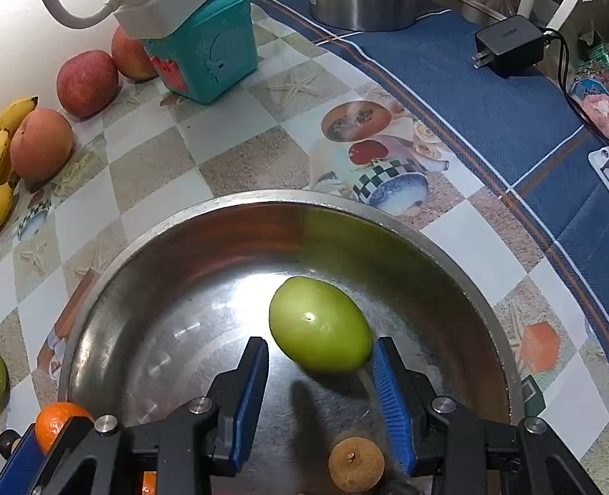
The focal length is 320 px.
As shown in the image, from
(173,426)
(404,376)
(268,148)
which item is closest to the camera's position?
(173,426)

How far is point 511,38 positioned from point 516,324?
0.857ft

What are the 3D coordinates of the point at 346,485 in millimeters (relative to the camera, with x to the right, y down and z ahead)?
(17, 103, 109)

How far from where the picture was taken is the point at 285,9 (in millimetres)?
314

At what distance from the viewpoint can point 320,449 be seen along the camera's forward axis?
136 millimetres

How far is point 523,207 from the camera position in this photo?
0.581 feet

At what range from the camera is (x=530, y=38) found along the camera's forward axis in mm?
194

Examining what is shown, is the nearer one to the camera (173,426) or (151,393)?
(173,426)

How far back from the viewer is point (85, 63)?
0.751 feet

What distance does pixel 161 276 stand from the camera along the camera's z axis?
0.538ft

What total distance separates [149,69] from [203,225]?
0.230 metres

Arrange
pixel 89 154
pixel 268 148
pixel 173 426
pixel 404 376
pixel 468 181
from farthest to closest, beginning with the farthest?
1. pixel 89 154
2. pixel 268 148
3. pixel 468 181
4. pixel 404 376
5. pixel 173 426

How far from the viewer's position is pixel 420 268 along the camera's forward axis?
0.463 ft

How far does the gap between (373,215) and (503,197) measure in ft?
0.353

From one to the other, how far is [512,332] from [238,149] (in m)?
0.212

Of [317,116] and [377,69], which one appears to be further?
[377,69]

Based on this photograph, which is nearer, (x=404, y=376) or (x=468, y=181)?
(x=404, y=376)

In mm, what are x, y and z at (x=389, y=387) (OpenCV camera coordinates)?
(26, 44, 90)

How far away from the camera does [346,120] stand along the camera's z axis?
21.7 cm

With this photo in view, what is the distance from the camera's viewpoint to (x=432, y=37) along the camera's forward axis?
0.882 feet

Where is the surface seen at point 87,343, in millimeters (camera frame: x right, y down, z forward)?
(-121, 51, 141)

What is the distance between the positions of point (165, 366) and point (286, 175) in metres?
0.138

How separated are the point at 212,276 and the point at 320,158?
102mm
